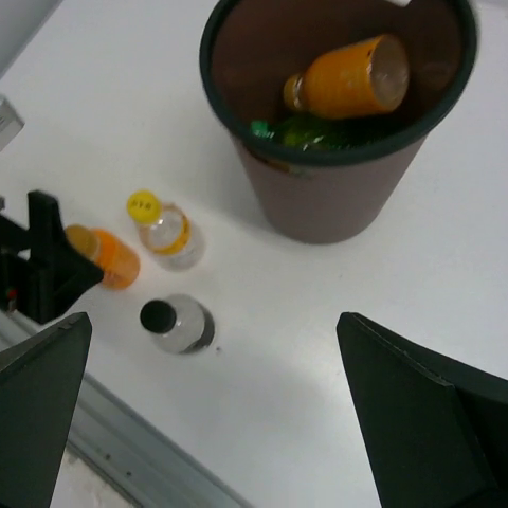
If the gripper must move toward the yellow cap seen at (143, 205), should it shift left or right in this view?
Left.
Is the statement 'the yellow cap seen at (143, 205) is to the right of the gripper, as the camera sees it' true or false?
False.
